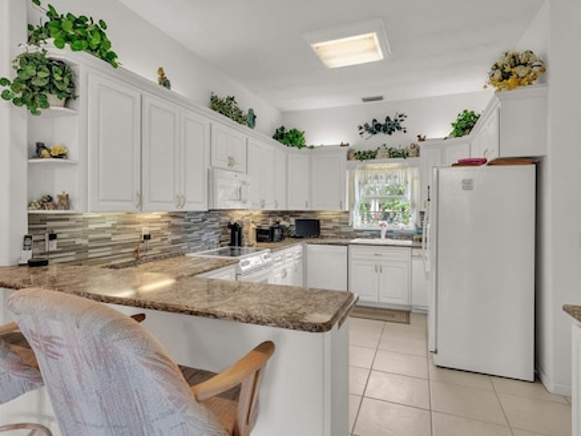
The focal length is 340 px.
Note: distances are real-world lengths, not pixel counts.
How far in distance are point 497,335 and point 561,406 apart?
0.57m

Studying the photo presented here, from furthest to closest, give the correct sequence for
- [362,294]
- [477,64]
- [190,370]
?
1. [362,294]
2. [477,64]
3. [190,370]

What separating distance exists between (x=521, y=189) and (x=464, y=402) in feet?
5.52

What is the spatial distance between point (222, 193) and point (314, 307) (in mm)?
2510

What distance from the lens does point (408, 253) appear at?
4.54m

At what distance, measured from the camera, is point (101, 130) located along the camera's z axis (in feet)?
7.16

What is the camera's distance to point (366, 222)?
5.41 m

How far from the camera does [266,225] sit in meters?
5.32

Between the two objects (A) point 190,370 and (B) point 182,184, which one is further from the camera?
(B) point 182,184

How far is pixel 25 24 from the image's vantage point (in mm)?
1976

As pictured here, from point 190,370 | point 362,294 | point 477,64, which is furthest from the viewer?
point 362,294

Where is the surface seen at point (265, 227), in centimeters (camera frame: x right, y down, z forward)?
(-37, 14, 486)

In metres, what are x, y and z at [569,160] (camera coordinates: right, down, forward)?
(2.07, -0.43, 2.60)

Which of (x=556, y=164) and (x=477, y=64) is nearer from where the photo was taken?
(x=556, y=164)

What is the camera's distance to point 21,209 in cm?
194

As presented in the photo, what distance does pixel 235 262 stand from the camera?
3120 millimetres

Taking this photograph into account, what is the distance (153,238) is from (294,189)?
2581 millimetres

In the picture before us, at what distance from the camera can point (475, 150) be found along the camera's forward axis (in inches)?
160

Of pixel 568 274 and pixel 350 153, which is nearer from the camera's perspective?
pixel 568 274

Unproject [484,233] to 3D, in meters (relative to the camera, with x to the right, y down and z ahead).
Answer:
(1.59, 0.13, 2.87)

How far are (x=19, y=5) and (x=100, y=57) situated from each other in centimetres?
45

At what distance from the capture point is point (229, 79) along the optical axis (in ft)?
13.9

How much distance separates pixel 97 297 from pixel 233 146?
105 inches
